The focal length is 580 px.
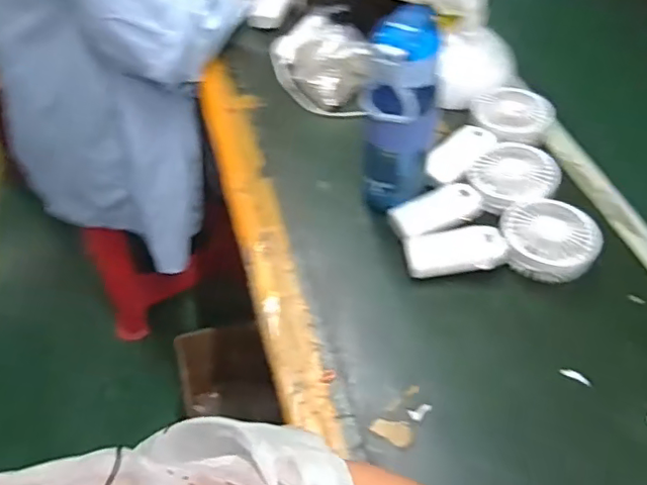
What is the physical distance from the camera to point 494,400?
555mm

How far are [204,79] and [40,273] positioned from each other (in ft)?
2.947

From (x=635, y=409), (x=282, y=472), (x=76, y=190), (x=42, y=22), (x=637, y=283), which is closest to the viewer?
(x=282, y=472)

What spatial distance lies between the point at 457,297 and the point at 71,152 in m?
0.714

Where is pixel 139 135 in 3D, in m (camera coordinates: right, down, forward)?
(-0.299, -0.173, 0.928)

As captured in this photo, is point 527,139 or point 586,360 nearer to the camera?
point 586,360

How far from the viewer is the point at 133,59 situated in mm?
810

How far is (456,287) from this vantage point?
608 mm

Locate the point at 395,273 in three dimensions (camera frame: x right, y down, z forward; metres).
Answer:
(0.077, 0.033, 0.633)

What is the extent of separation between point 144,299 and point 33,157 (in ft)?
1.447

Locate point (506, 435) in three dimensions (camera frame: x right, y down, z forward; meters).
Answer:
(0.164, 0.174, 0.533)

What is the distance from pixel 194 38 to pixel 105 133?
0.792ft

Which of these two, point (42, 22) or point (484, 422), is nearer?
point (484, 422)

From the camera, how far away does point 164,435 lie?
364mm

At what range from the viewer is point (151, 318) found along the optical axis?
1389mm

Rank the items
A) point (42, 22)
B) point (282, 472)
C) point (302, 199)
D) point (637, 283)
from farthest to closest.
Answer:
1. point (42, 22)
2. point (302, 199)
3. point (637, 283)
4. point (282, 472)

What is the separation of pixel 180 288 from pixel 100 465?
1.122 meters

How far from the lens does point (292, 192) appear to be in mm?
717

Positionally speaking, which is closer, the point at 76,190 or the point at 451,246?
the point at 451,246

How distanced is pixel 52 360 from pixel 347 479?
1217mm

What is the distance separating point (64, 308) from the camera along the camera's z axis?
4.690 feet

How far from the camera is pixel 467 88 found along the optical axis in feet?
2.651

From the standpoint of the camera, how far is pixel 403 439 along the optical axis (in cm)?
51.5
